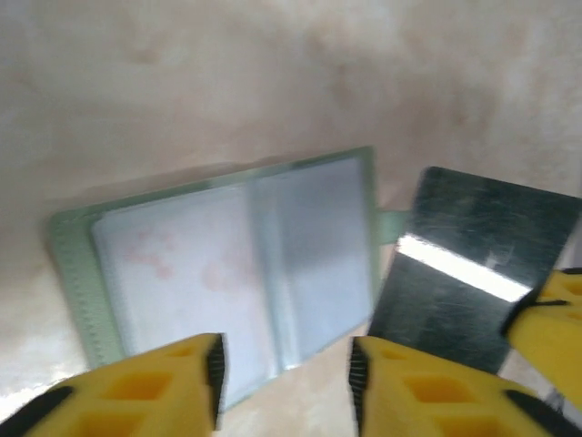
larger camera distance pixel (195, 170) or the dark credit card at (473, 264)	pixel (195, 170)
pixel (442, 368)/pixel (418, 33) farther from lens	pixel (418, 33)
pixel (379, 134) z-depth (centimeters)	21
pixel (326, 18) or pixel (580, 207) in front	pixel (580, 207)
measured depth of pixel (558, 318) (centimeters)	11
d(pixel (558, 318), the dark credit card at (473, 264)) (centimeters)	3
